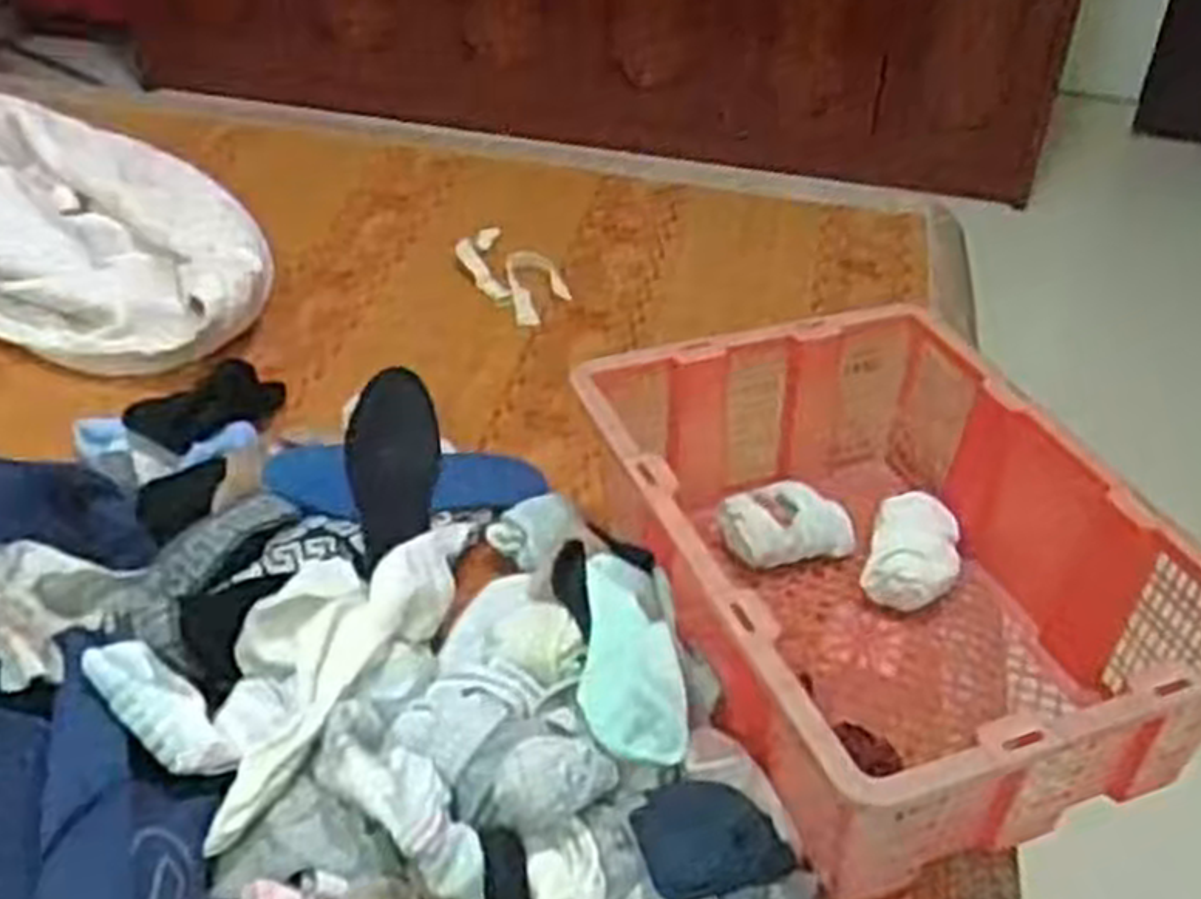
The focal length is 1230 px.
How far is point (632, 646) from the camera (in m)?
0.862
